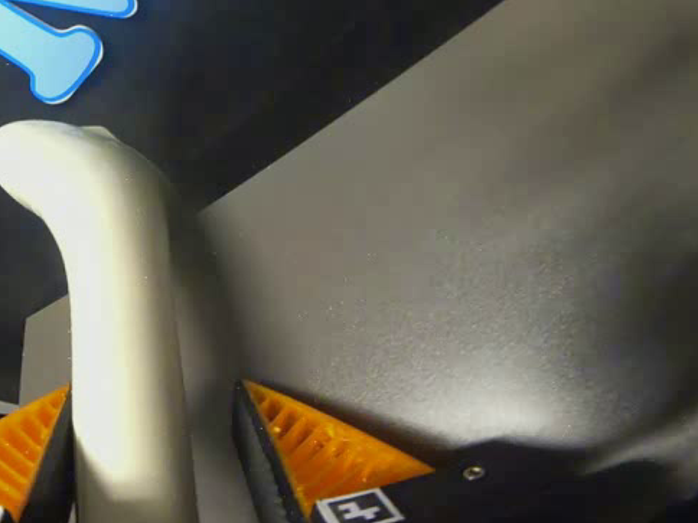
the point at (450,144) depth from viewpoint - 15.1cm
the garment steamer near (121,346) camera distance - 11.6cm
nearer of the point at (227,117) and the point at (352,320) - the point at (352,320)
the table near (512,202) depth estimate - 13.4cm
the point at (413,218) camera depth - 15.1cm
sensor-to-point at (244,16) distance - 40.8cm
